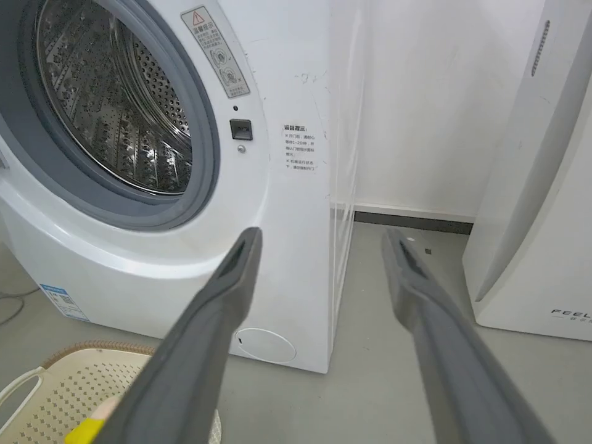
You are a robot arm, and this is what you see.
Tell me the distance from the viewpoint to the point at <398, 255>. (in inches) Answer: 4 in
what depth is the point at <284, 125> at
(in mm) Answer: 292 mm
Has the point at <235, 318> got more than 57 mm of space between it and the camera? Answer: yes
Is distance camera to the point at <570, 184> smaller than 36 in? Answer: yes
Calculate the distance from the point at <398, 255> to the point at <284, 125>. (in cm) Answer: 23 cm
